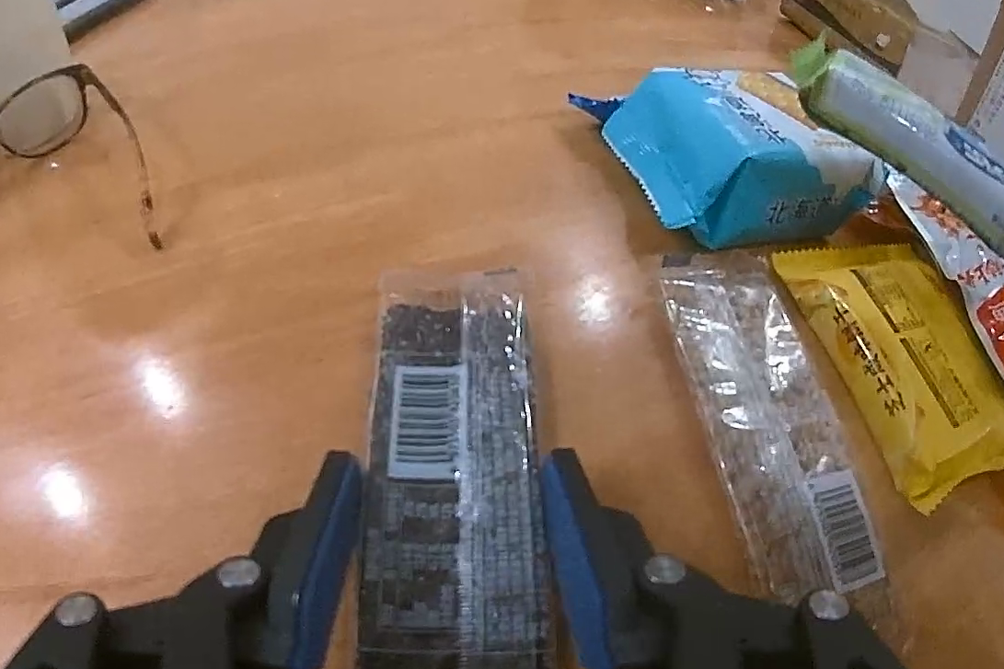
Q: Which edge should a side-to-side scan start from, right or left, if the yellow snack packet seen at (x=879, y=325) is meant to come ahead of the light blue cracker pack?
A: Right.
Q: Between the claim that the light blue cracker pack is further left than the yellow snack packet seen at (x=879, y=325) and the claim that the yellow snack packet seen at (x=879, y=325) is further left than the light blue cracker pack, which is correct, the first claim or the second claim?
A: The first claim.
